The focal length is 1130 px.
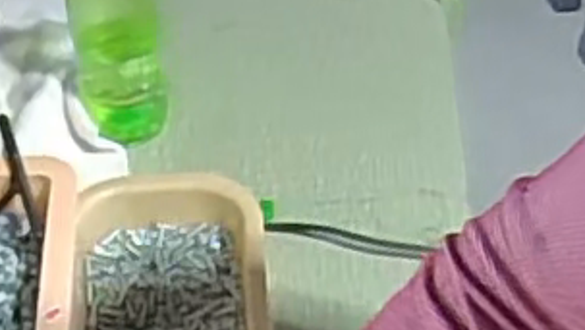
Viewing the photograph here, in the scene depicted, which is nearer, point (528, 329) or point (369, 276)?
point (528, 329)

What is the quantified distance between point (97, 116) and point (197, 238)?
17.5 cm

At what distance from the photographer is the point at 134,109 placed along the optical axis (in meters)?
0.887

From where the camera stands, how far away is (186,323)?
2.374 ft

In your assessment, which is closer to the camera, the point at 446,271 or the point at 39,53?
the point at 446,271

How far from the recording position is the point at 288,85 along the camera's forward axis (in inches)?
37.38

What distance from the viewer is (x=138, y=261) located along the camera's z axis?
0.750 meters

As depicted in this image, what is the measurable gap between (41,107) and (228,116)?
0.148 metres

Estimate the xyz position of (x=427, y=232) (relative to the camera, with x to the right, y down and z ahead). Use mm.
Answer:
(99, 49, 822)

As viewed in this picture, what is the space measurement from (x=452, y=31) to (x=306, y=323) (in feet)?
1.269

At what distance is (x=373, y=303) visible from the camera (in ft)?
2.561

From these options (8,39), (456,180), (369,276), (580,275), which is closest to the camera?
(580,275)

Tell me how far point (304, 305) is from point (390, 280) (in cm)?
6.6

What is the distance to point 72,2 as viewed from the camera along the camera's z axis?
0.842 metres

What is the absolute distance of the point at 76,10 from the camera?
856 mm

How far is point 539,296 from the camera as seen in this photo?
1.223 ft

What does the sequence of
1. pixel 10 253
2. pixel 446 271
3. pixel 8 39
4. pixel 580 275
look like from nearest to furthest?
pixel 580 275 → pixel 446 271 → pixel 10 253 → pixel 8 39

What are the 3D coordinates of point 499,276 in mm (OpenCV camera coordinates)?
(70, 38, 382)

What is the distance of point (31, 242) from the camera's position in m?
0.721

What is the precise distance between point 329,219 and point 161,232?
0.140m

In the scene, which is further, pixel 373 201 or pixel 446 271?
pixel 373 201

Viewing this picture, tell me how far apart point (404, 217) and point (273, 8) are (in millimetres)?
257

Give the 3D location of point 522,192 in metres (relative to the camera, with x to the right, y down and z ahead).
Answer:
(0.081, 0.010, 0.396)
